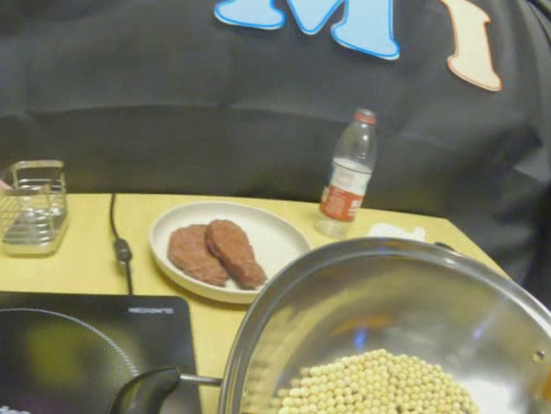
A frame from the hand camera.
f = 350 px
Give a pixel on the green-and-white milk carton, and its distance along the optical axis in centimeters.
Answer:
I'd need a view that shows the green-and-white milk carton, and this one doesn't.
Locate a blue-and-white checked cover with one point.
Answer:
I don't see a blue-and-white checked cover.
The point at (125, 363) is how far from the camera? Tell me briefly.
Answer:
The distance from the camera to the point at (125, 363) is 20.5 cm.
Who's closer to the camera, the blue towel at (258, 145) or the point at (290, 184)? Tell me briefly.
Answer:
I don't see a blue towel.
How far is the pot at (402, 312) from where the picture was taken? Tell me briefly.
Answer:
Measured from the camera, the pot at (402, 312) is 25.6 cm away.
